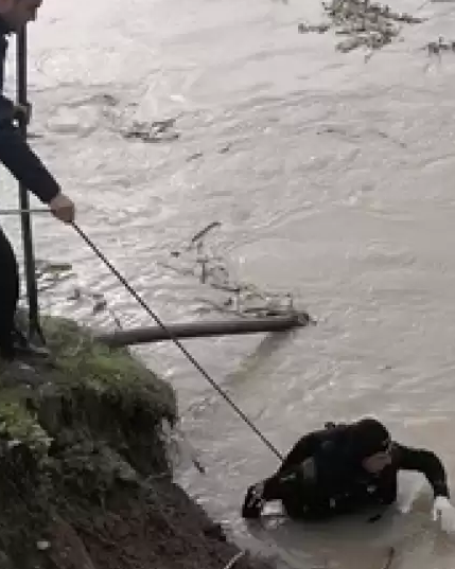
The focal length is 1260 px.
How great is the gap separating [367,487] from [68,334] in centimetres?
187

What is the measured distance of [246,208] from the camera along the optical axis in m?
10.6

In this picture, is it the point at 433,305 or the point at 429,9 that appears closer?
the point at 433,305

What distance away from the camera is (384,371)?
8.53m

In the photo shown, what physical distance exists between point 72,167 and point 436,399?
4.50 metres

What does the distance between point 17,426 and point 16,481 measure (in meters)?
0.28

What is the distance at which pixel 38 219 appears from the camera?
10.2 metres

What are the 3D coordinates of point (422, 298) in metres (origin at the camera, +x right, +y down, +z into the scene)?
(1.44, 0.10, 9.30)

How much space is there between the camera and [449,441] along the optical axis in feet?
25.7

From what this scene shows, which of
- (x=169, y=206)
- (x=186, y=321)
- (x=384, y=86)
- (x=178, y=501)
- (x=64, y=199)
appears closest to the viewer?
(x=64, y=199)

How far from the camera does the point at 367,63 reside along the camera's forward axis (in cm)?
1325

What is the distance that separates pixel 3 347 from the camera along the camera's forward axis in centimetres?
628

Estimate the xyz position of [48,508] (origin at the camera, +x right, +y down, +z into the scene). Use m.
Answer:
(-0.77, 0.97, 5.41)

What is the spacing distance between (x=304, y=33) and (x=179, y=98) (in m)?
2.20

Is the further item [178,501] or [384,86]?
[384,86]

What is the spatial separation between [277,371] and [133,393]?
2.14 metres

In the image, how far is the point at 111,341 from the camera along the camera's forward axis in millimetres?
7499

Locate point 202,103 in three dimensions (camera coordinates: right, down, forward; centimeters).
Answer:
(-25, -178, 1244)

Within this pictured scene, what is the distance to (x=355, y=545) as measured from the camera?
277 inches

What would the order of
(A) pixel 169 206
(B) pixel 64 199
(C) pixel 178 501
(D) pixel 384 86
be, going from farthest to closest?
(D) pixel 384 86
(A) pixel 169 206
(C) pixel 178 501
(B) pixel 64 199

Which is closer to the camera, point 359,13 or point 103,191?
point 103,191

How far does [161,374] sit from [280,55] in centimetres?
604

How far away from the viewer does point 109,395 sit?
6438mm
